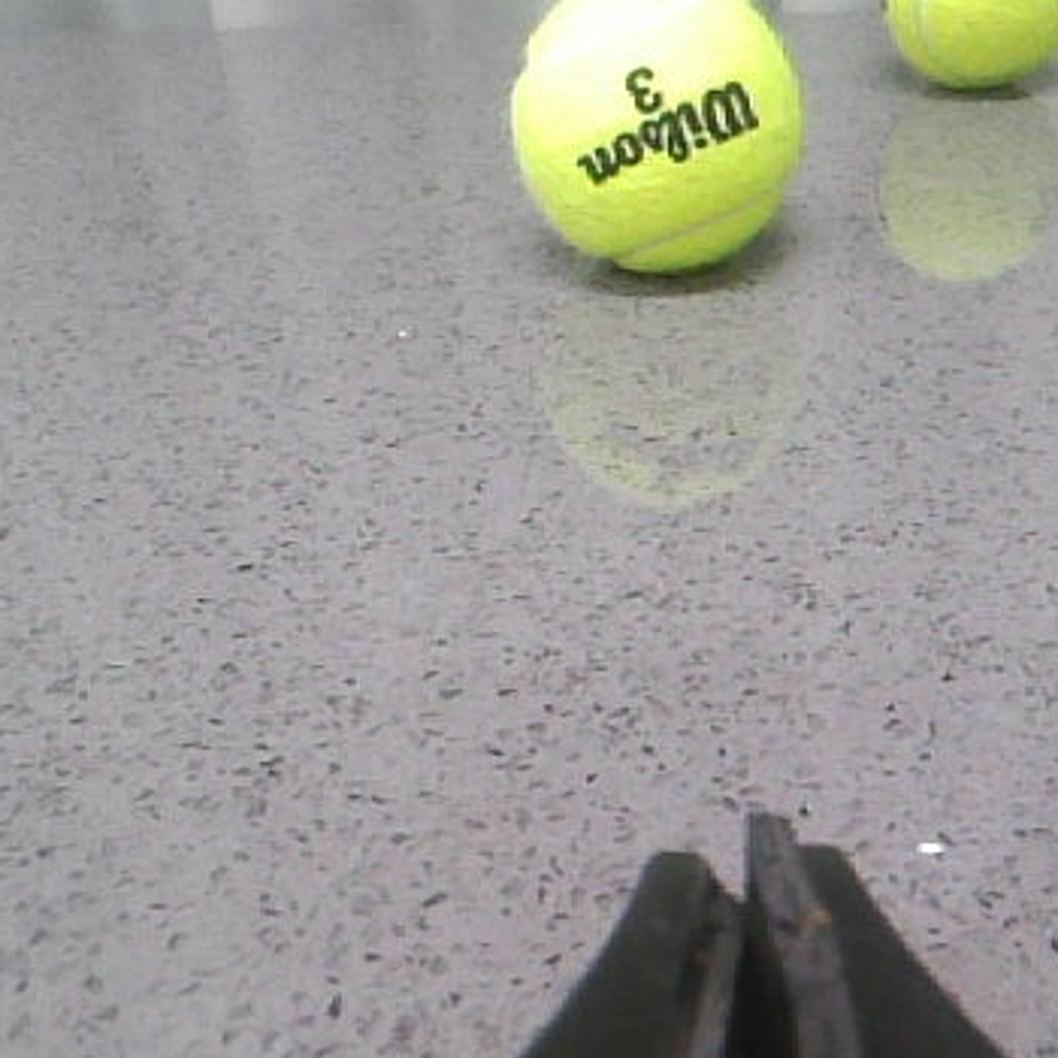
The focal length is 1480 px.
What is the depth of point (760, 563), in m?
0.254
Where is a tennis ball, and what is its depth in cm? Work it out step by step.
Pixel: (657, 95)
Endpoints: (512, 117), (799, 117)
Size in pixels = 799 - 512 = 287 px
Actual size ~ 6.6 cm
Depth = focal length * actual size / size in pixels = 1480 * 6.6 / 287 = 34.0 cm
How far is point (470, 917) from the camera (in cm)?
18.6
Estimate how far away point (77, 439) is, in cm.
30.2
